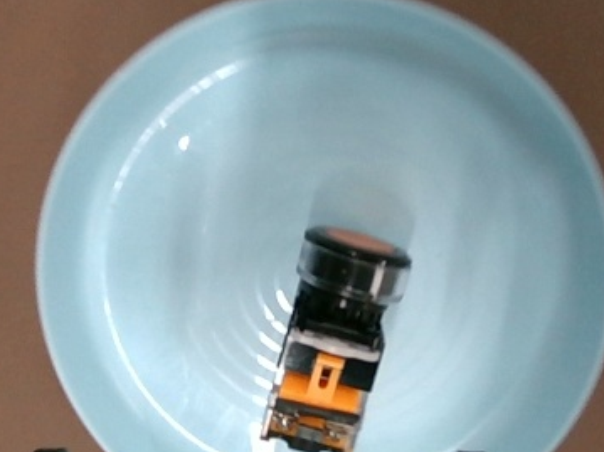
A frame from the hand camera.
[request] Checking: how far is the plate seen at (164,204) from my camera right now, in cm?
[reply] 22.0
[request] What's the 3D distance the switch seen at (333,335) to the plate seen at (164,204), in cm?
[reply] 7.4
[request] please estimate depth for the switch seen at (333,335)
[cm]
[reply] 19.2
